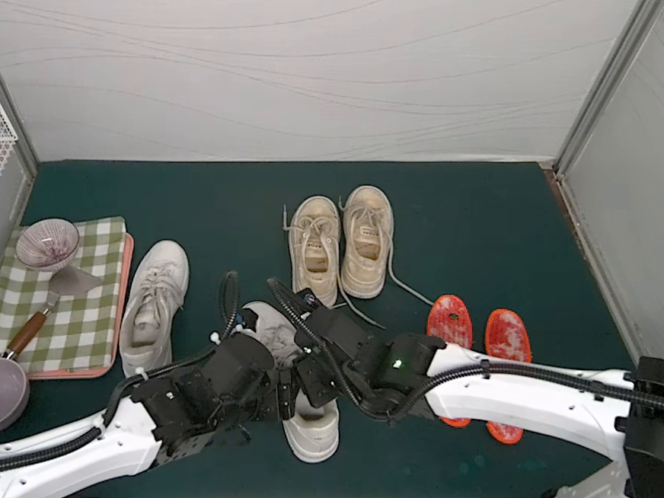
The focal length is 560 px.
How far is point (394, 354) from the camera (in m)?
0.611
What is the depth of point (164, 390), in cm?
60.9
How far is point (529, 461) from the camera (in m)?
0.841
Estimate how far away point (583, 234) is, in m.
1.171
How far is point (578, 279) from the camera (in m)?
1.072
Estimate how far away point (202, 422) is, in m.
0.602
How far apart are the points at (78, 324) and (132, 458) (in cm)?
48.6
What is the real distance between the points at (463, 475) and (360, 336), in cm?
36.0
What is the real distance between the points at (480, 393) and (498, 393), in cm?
1.6
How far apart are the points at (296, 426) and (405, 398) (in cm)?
26.4
